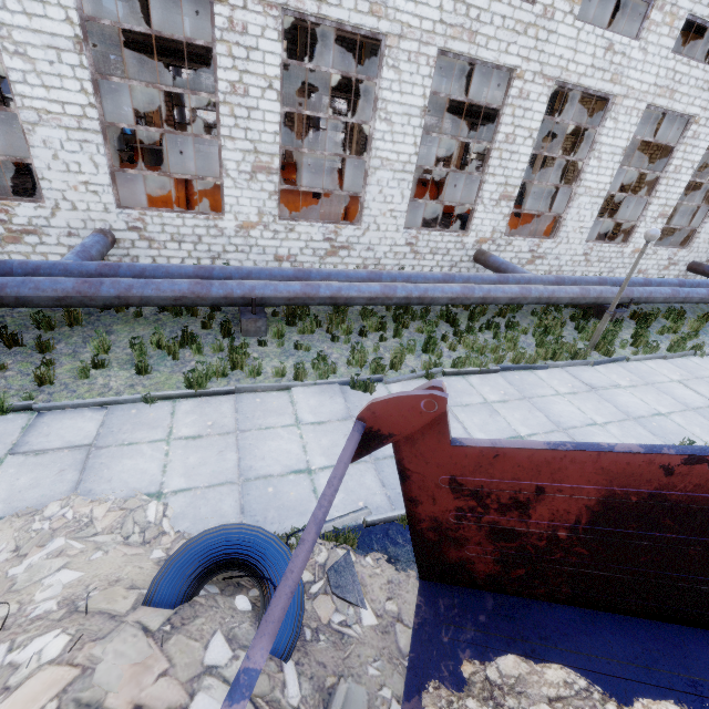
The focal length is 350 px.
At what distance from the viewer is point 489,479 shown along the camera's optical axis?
2.13 m

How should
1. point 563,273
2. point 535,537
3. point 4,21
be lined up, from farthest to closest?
point 563,273 → point 4,21 → point 535,537

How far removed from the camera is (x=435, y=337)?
931cm

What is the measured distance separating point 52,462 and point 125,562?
226 cm

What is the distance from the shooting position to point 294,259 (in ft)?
40.3

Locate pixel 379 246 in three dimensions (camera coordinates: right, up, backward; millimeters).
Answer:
(913, 3956, -12984)

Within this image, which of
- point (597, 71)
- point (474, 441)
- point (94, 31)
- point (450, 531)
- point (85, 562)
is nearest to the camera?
point (474, 441)

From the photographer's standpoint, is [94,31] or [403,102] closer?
[403,102]

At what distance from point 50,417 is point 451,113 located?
32.0 meters

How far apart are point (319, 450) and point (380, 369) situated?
2565mm

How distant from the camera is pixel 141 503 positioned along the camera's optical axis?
4.46 metres

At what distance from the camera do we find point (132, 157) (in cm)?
2083

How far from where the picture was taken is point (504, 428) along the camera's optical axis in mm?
6762

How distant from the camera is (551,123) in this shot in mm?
30391

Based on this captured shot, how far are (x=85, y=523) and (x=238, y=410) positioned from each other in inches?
101

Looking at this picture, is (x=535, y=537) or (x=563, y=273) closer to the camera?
(x=535, y=537)

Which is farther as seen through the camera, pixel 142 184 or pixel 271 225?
pixel 142 184

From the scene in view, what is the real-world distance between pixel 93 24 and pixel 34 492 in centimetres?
2808

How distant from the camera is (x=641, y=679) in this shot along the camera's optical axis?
6.66 ft

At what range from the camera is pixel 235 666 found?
280cm

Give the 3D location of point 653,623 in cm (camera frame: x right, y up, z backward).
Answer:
(189, -170, -225)

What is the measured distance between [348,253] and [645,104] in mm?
12464

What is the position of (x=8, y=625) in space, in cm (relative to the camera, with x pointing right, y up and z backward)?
(-274, -214, -281)
